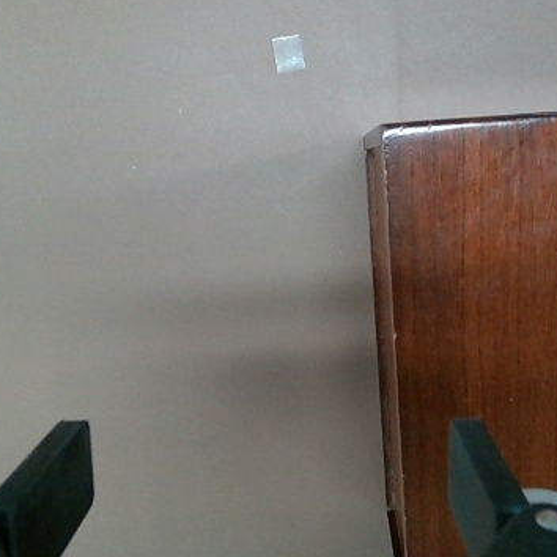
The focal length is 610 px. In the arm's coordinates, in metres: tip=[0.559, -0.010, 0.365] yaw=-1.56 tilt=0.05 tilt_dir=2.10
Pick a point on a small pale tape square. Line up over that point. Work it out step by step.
Small pale tape square: at (290, 55)
Going straight down, the gripper lands at: (316, 236)
Offset right in the picture ≈ -0.019 m
Offset up in the picture ≈ 0.154 m
Picture right, in the arm's axes = (cos(yaw), sin(yaw)) = (cos(-1.56), sin(-1.56)) = (0.011, -1.000)
Picture up, in the arm's axes = (-sin(yaw), cos(yaw)) = (1.000, 0.011)
Move = offset right * picture right + offset up * picture up = -0.019 * (0.011, -1.000) + 0.154 * (1.000, 0.011) = (0.154, 0.021) m
New position = tip + move = (0.559, -0.010) + (0.154, 0.021) = (0.713, 0.011) m
Length of the move = sqrt(0.154^2 + 0.021^2) = 0.155 m
Lined up before moving (within 0.02 m)? 0.155 >= 0.02, so no
